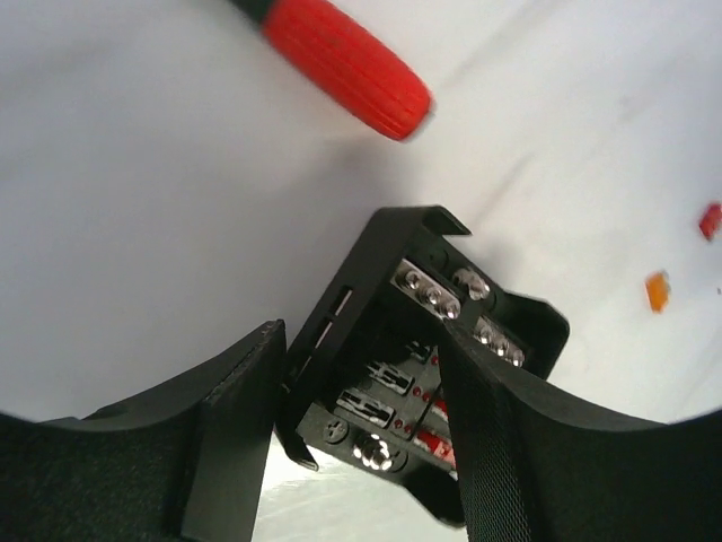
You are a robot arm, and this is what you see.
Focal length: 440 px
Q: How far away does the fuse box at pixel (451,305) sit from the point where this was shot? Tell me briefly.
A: Maybe 15.0 cm.
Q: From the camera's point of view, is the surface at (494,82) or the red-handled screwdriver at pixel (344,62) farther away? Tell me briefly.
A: I'd go with the surface at (494,82).
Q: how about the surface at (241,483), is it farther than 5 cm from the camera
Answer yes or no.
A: Yes.
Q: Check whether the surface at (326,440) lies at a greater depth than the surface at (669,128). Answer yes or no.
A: No.
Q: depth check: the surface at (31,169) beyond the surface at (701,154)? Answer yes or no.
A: No.
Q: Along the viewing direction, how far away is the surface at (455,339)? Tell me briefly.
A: 12.5 cm.
